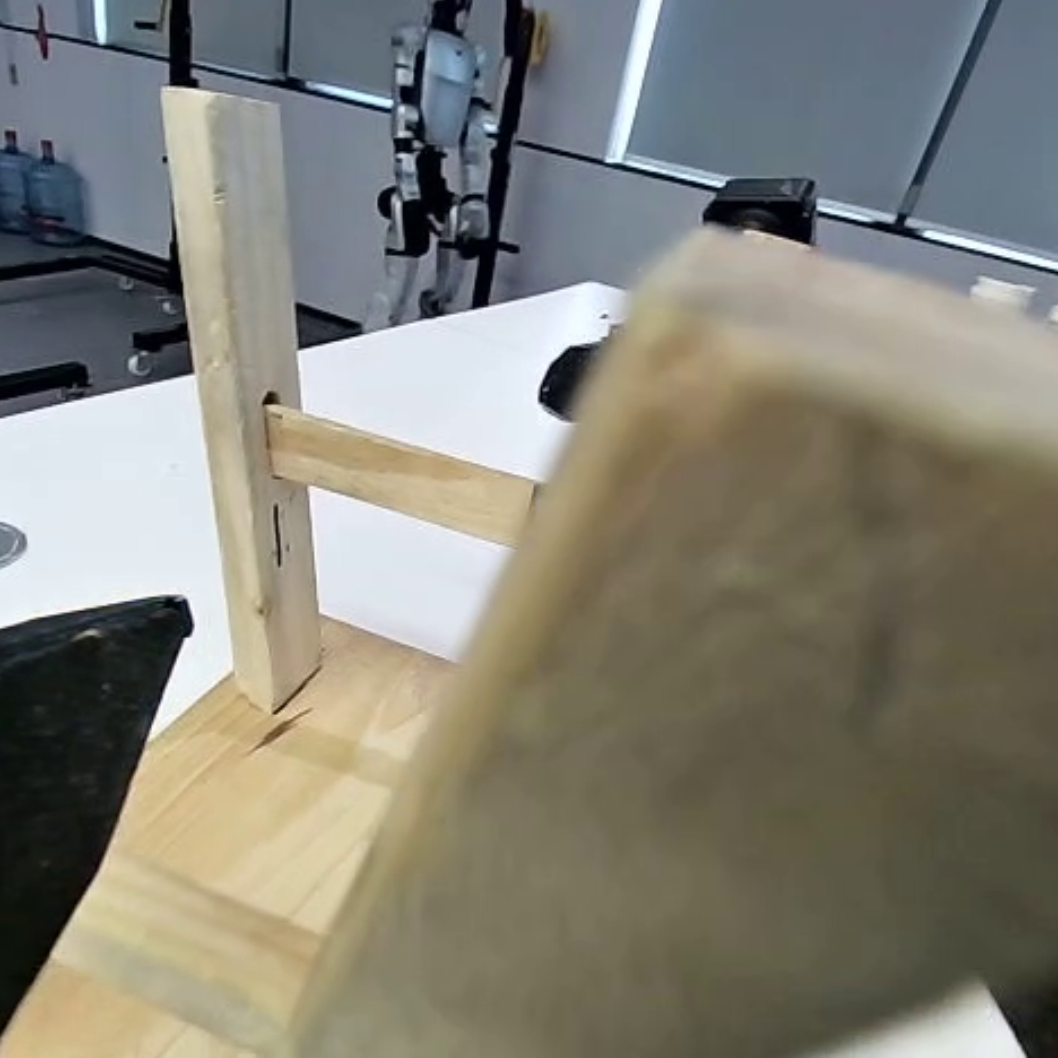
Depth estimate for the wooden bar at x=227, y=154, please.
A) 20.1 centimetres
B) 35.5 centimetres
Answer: A
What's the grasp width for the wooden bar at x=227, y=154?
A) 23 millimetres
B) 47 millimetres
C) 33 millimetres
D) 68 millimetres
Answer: C
